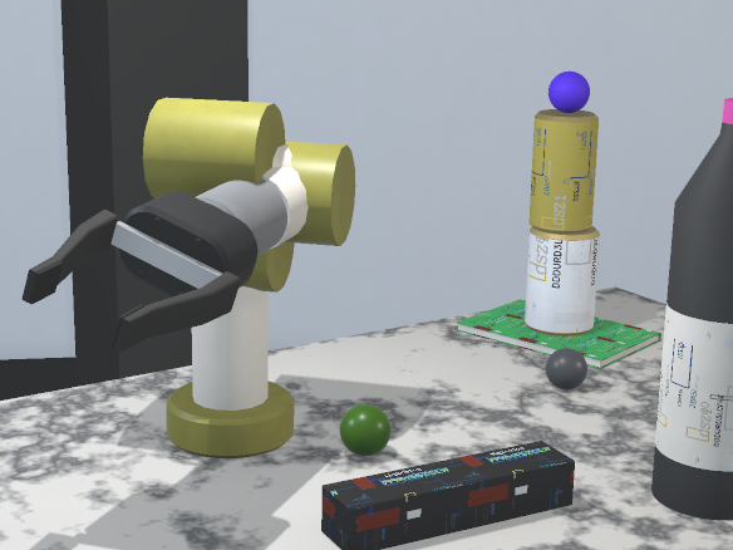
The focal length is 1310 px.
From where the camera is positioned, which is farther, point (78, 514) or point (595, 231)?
point (595, 231)

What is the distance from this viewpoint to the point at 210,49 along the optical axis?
9.028 feet

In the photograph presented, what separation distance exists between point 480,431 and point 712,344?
262 mm

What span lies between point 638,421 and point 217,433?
15.05 inches

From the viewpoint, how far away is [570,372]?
4.046ft

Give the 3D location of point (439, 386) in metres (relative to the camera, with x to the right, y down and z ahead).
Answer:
(0.071, 0.107, 1.258)

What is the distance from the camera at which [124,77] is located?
2.661 meters

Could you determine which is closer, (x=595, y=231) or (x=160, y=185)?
(x=160, y=185)

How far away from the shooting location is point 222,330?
3.521 ft

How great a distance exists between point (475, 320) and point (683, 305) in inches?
18.91

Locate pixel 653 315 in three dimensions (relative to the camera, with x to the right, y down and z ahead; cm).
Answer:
(32.8, 4.7, 149.4)

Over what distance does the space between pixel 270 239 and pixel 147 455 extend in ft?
0.750

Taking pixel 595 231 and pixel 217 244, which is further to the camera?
pixel 595 231

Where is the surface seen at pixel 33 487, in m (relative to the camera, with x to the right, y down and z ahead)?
(-0.260, 0.166, 1.020)

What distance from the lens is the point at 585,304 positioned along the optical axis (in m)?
1.379

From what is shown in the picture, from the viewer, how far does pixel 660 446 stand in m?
1.010

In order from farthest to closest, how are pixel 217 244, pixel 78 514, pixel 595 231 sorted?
pixel 595 231
pixel 78 514
pixel 217 244

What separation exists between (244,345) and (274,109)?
0.198m

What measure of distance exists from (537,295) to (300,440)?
371 mm

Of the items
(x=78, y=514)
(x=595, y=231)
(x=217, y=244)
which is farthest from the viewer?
(x=595, y=231)

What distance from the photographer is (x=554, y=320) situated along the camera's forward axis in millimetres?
1378

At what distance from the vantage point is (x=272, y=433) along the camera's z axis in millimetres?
1090

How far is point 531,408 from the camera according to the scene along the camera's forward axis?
120.5 cm
